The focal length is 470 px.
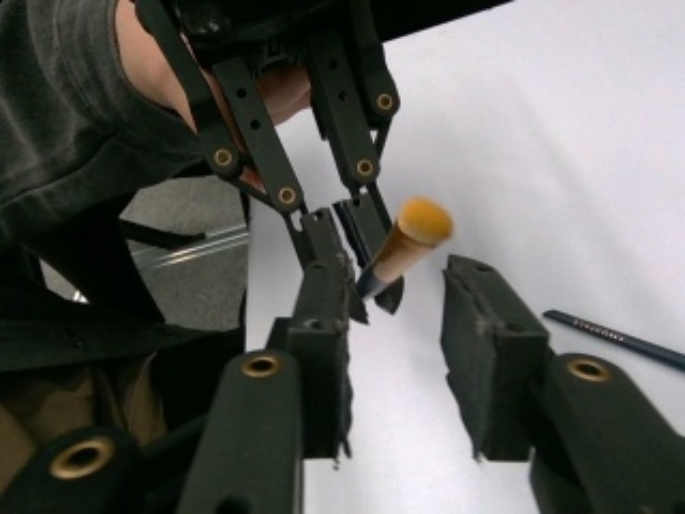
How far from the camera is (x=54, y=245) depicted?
1.406ft

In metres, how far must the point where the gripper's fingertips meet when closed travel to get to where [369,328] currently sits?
0.158

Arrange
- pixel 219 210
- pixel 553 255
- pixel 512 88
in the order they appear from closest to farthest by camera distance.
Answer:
pixel 553 255 < pixel 512 88 < pixel 219 210

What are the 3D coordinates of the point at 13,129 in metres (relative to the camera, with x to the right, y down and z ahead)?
(-0.187, -0.073, 0.266)

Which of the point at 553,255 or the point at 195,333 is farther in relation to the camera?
the point at 195,333

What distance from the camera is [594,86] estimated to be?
34.1cm

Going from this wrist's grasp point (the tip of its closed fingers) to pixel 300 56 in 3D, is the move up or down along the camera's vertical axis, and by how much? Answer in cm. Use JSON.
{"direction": "up", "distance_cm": 7.5}

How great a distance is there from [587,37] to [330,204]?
0.853 ft

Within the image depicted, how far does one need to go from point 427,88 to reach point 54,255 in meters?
0.373

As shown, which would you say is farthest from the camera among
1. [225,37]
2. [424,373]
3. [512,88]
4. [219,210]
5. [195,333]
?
[219,210]

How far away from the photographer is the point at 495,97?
36.6cm

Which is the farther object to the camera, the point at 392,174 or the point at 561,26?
the point at 561,26

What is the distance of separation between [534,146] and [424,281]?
13.2cm

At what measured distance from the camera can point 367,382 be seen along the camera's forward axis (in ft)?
0.807

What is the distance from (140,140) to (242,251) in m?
0.939

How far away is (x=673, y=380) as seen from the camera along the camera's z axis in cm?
20.1

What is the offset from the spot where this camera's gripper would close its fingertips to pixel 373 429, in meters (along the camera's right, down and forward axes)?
(0.005, 0.078, 0.116)

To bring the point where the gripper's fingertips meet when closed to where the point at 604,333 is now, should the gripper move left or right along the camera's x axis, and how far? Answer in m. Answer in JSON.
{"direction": "right", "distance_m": 0.114}

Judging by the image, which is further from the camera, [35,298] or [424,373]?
[35,298]

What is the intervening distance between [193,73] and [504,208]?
210 millimetres

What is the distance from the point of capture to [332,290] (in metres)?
0.092

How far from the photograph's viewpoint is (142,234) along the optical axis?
1.198 metres

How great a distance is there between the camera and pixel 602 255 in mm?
251

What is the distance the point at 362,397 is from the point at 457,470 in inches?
2.29

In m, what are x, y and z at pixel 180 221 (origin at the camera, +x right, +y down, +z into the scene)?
(-0.459, -0.100, 1.333)

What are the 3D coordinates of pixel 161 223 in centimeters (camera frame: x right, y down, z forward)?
(-52.3, -9.6, 135.5)

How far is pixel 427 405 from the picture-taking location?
228mm
